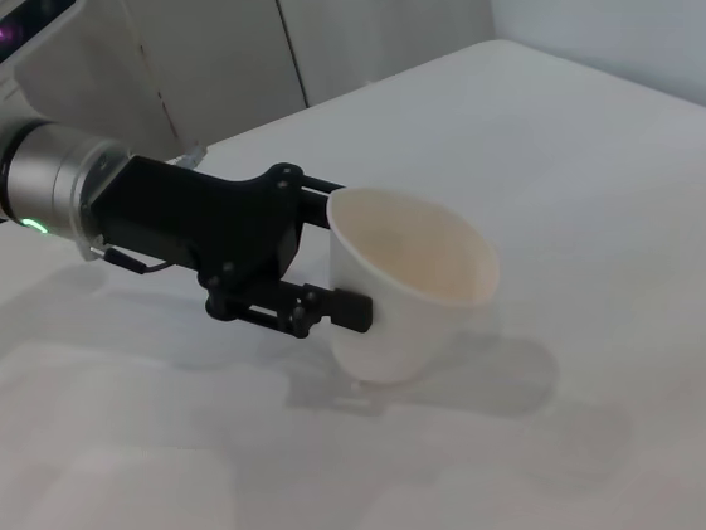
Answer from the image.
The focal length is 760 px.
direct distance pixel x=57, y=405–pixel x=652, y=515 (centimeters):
32.9
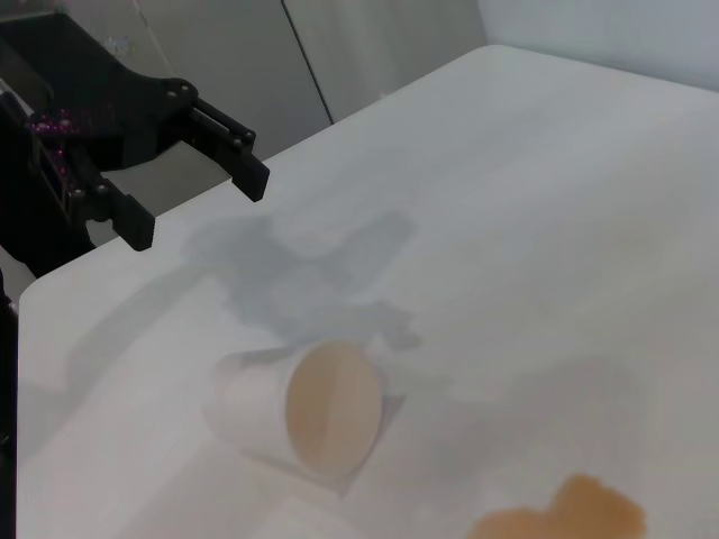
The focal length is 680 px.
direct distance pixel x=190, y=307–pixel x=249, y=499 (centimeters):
22.2
